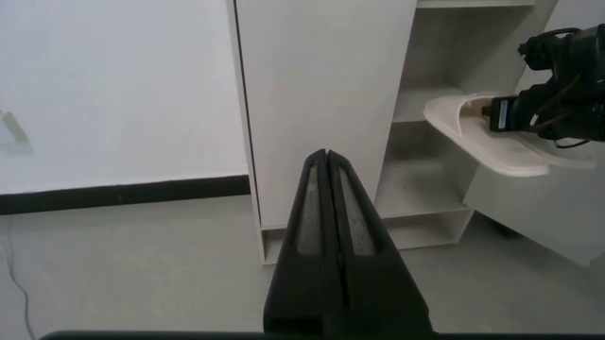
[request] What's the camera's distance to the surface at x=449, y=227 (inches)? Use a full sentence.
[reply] The range from the camera to the surface at x=449, y=227 is 25.1 in.
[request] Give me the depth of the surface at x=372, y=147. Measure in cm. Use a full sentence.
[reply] Relative to the camera, the surface at x=372, y=147 sits at a depth of 44.0 cm.
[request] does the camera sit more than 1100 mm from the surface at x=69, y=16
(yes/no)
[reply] No.
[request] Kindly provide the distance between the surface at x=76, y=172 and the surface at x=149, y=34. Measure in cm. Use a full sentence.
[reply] A straight line from the surface at x=76, y=172 to the surface at x=149, y=34 would be 33.1 cm long.
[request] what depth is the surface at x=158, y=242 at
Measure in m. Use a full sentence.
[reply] In camera coordinates, the surface at x=158, y=242 has a depth of 0.611 m.
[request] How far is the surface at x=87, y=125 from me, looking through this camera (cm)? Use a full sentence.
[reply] The distance from the camera to the surface at x=87, y=125 is 57.3 cm.
